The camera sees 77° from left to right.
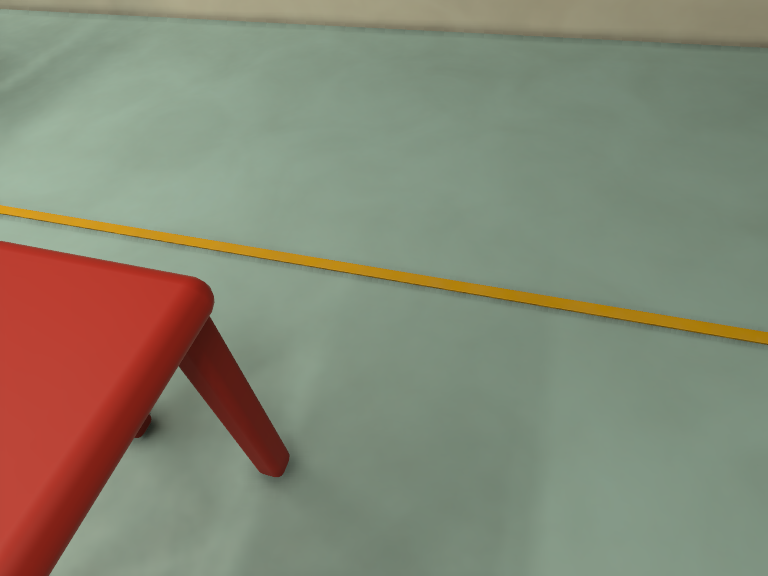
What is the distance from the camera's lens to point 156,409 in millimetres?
959

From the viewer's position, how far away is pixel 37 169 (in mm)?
1520

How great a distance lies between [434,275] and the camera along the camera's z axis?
1.132 m

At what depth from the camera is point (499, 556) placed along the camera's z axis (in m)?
0.756

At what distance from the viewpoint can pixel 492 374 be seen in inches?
37.71

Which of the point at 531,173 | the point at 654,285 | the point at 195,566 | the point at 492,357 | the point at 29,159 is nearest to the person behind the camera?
the point at 195,566

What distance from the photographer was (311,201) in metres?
1.331

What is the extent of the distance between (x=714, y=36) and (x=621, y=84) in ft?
1.465

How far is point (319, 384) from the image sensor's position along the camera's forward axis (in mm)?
970

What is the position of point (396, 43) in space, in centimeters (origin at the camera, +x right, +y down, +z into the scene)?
(4.9, -96.0, 190.8)

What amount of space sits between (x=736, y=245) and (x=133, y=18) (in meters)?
2.553

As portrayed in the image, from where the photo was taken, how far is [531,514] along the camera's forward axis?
791 millimetres

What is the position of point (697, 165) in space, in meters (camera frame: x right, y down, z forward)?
(0.850, -0.332, 1.318)

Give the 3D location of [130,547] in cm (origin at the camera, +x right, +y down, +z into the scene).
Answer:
(-41.7, 42.7, 80.0)

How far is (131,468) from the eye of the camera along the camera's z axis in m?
0.886

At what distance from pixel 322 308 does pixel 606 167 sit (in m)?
0.876

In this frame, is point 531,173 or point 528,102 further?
point 528,102

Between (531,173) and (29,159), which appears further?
(29,159)

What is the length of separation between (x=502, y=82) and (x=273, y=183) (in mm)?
871

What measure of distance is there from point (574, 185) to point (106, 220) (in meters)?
1.277

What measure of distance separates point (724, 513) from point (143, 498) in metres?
0.965

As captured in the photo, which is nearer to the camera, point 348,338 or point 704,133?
point 348,338

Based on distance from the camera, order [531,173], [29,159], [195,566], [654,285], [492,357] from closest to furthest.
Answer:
[195,566] → [492,357] → [654,285] → [531,173] → [29,159]
